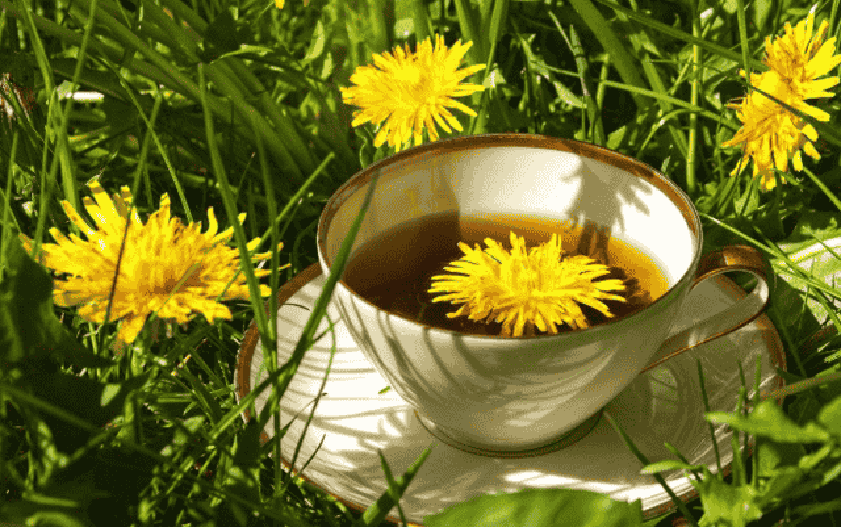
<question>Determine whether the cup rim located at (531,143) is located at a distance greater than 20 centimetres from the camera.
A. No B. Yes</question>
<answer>B</answer>
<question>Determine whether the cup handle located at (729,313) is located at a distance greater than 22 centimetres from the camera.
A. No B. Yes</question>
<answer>B</answer>
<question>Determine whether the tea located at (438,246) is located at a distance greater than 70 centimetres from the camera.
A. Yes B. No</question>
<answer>B</answer>
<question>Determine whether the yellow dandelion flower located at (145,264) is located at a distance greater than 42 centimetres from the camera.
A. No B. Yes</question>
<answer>A</answer>
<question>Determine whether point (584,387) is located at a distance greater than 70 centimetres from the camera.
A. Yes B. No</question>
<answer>B</answer>
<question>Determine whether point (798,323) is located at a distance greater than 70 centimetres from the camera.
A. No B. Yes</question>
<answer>A</answer>
